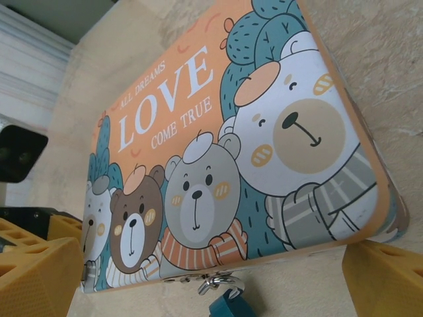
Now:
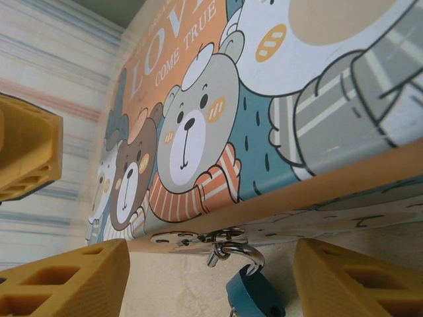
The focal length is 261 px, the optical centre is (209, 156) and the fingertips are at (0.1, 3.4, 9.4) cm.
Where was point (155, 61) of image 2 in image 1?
[149, 124]
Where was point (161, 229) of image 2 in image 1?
[176, 274]
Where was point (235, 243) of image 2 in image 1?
[222, 275]
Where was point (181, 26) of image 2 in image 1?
[176, 104]
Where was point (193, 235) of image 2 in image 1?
[199, 275]
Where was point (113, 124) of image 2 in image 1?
[98, 169]
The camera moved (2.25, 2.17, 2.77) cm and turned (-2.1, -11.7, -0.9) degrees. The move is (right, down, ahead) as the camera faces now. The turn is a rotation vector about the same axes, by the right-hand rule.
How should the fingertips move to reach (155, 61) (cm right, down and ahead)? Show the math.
In image 1: (149, 124)
Lens distortion: small
Corrected for the turn = (149, 124) rotated by (2.1, 11.7, 0.9) degrees = (204, 115)
Shift in y = 115 - 61 = 54 px
Pixels from centre = 115 - 156 = -41 px
Depth = (focal length * move down - pixels from centre * move ahead) / shift = (261 * 2.17 - (-41) * 2.77) / 54 = (566.37 - (-113.57)) / 54 = 679.94 / 54 = 12.6 cm
Right of the camera = (x - centre x) * depth / focal length = (155 - 209) * 12.6 / 261 = -2.6 cm
Down from the camera = (y - centre y) * depth / focal length = (61 - 156) * 12.6 / 261 = -4.6 cm
From the fingertips = (right, down, depth) - fingertips = (-2.6, -4.6, 12.6) - (0.1, 3.4, 9.4) = (-2.7, -8.0, 3.2) cm
Between the fingers? no
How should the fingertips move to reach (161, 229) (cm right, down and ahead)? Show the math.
In image 1: (176, 274)
Lens distortion: small
Corrected for the turn = (176, 274) rotated by (2.1, 11.7, 0.9) degrees = (228, 262)
Shift in x = 228 - 161 = 67 px
Pixels from centre = 228 - 209 = 19 px
Depth = (focal length * move right - pixels from centre * move ahead) / shift = (261 * 2.25 - 19 * 2.77) / 67 = (587.25 - 52.63) / 67 = 534.62 / 67 = 8.0 cm
Right of the camera = (x - centre x) * depth / focal length = (161 - 209) * 8.0 / 261 = -1.5 cm
Down from the camera = (y - centre y) * depth / focal length = (229 - 156) * 8.0 / 261 = 2.2 cm
From the fingertips = (right, down, depth) - fingertips = (-1.5, 2.2, 8.0) - (0.1, 3.4, 9.4) = (-1.6, -1.2, -1.4) cm
Between the fingers? maybe
